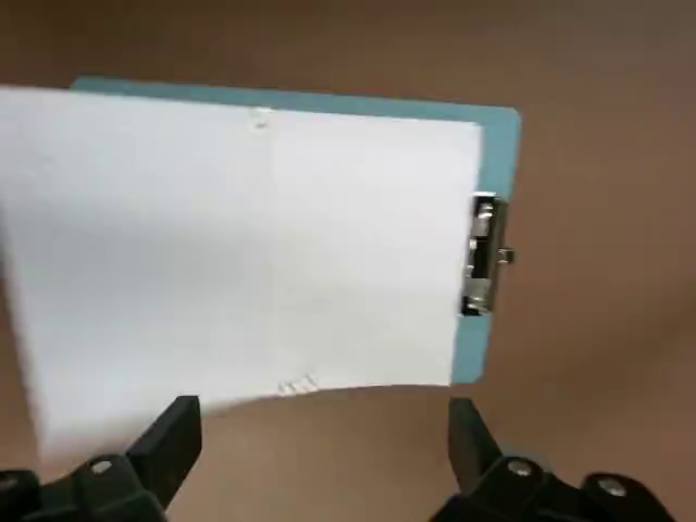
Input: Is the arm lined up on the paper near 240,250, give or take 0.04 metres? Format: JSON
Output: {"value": false}
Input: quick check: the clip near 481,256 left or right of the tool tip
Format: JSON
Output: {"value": "right"}
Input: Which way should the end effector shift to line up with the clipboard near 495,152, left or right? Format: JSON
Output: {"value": "right"}
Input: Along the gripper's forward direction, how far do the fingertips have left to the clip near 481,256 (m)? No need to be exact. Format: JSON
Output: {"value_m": 0.17}
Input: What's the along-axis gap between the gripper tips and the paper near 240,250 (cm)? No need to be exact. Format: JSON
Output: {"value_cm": 16}
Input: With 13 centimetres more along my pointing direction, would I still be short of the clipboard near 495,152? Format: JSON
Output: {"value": true}
